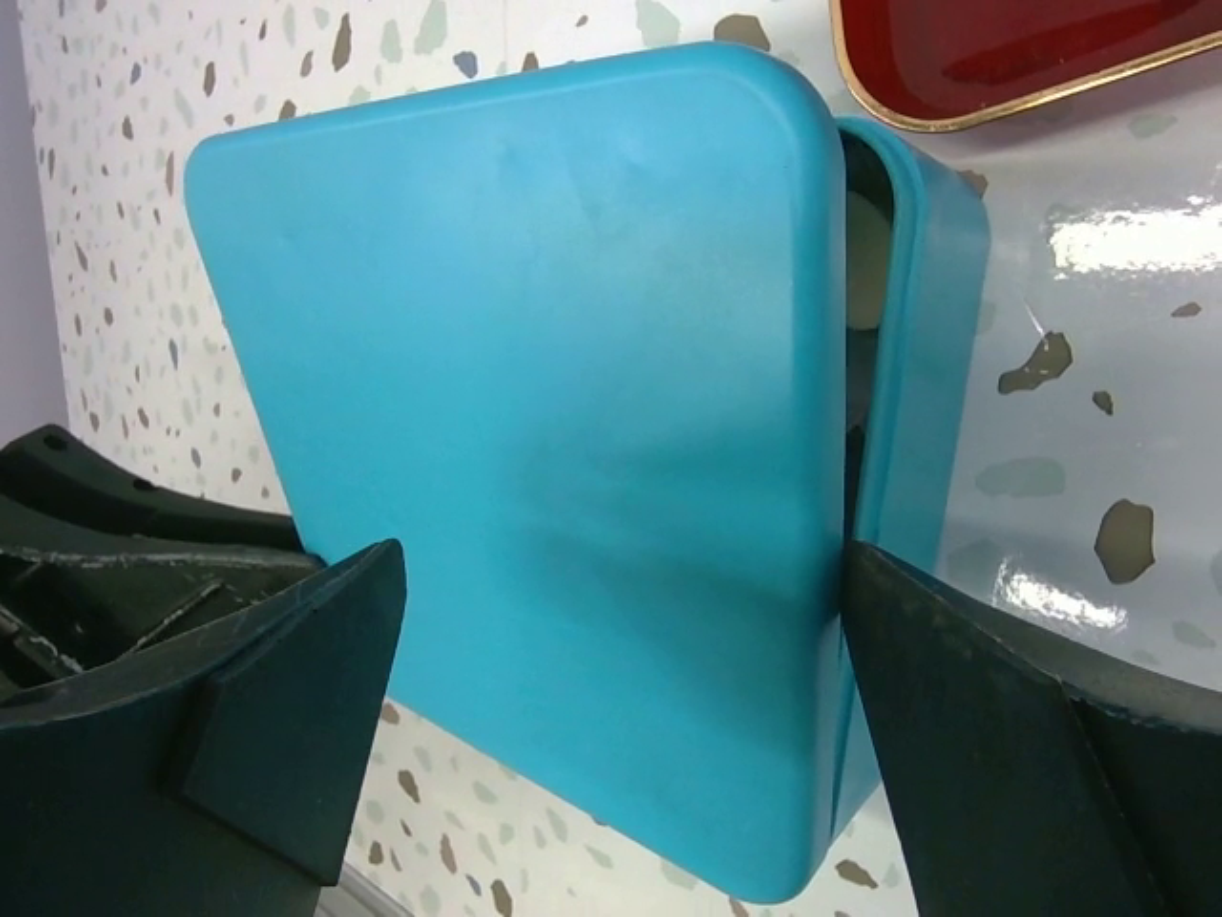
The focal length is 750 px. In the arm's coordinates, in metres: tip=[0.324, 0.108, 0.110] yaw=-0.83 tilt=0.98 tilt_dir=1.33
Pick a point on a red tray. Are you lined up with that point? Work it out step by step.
Red tray: pixel (930, 65)
Going straight down, the gripper lands at: (639, 554)
Error right in the picture ≈ 0.026 m
Error up in the picture ≈ 0.116 m
Picture right, in the arm's axes = (cos(yaw), sin(yaw)) = (cos(-0.83), sin(-0.83)) = (0.675, -0.738)
Picture up, in the arm's axes = (-sin(yaw), cos(yaw)) = (0.738, 0.675)
Move = error right * picture right + error up * picture up = 0.026 * (0.675, -0.738) + 0.116 * (0.738, 0.675) = (0.103, 0.059) m
New position = tip + move = (0.324, 0.108) + (0.103, 0.059) = (0.427, 0.167) m
Length of the move = sqrt(0.103^2 + 0.059^2) = 0.119 m
Lined up (within 0.02 m)? 0.119 >= 0.02, so no
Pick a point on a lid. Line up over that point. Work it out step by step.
Lid: pixel (531, 306)
Going straight down, the gripper lands at: (639, 554)
Error right in the picture ≈ -0.015 m
Error up in the picture ≈ 0.050 m
Picture right, in the arm's axes = (cos(yaw), sin(yaw)) = (cos(-0.83), sin(-0.83)) = (0.675, -0.738)
Picture up, in the arm's axes = (-sin(yaw), cos(yaw)) = (0.738, 0.675)
Move = error right * picture right + error up * picture up = -0.015 * (0.675, -0.738) + 0.050 * (0.738, 0.675) = (0.027, 0.045) m
New position = tip + move = (0.324, 0.108) + (0.027, 0.045) = (0.351, 0.153) m
Length of the move = sqrt(0.027^2 + 0.045^2) = 0.052 m
Already lined up (within 0.02 m)? 0.052 >= 0.02, so no
